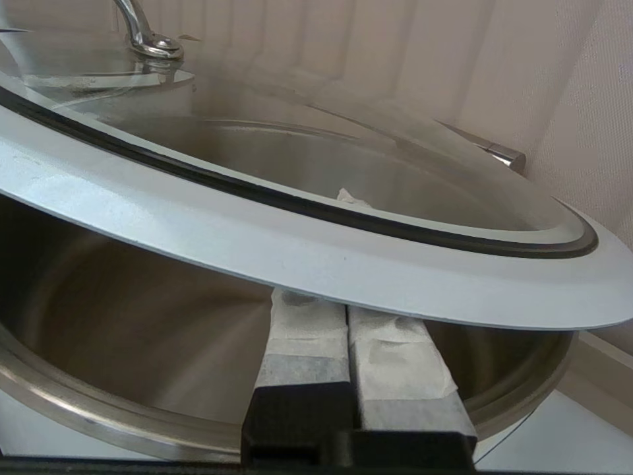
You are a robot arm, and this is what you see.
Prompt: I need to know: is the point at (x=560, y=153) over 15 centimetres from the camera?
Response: yes

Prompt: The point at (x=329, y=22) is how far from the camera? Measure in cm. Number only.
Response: 47.0

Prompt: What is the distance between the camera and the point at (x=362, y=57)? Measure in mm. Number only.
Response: 447

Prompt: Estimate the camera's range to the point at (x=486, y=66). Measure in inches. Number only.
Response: 14.1

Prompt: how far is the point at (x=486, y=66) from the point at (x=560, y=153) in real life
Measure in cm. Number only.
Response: 9.6

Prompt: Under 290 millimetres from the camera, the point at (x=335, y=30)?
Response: no

